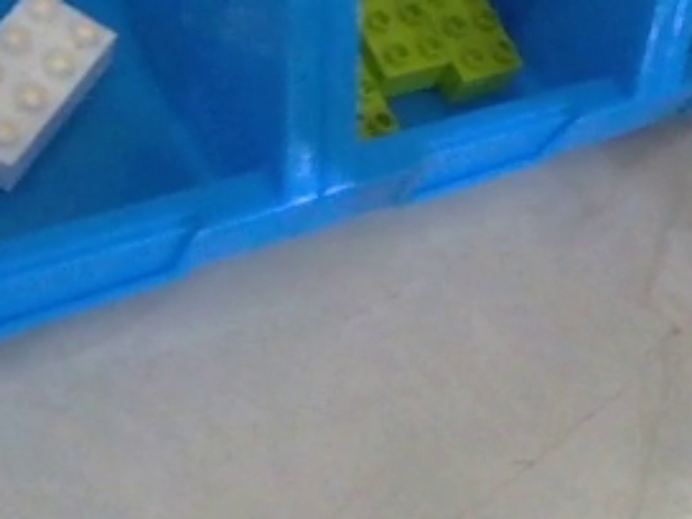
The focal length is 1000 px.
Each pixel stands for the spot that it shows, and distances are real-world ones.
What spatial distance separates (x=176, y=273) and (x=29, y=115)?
0.233ft

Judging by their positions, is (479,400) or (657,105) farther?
(657,105)

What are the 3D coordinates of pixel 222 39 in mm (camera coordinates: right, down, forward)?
(-38, -69, 318)

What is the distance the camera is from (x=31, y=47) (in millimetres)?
344

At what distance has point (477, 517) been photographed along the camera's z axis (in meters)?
0.349

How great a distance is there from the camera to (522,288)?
0.395m

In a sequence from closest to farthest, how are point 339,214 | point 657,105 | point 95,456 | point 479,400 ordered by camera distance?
point 95,456
point 339,214
point 479,400
point 657,105

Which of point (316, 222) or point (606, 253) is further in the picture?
point (606, 253)

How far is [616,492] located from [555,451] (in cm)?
2.9

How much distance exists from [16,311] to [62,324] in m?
0.036

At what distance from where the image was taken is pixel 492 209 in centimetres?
40.6

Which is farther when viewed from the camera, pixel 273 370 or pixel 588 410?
pixel 588 410

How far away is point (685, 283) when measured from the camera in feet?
1.389

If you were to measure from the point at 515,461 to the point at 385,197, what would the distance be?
0.108 m

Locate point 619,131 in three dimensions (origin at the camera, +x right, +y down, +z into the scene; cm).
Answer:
(11.3, -5.3, 40.2)

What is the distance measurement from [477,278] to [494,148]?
0.057 metres

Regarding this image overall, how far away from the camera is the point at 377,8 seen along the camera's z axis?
15.53 inches

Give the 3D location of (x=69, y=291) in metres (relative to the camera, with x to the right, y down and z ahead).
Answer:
(-0.080, 0.009, 0.302)

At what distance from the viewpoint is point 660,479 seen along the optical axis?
14.92 inches

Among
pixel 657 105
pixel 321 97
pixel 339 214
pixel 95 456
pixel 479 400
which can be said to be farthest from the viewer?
pixel 657 105

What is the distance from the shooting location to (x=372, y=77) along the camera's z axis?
0.391 meters

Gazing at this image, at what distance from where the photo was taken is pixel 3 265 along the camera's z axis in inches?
10.99

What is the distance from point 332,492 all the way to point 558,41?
0.200 meters
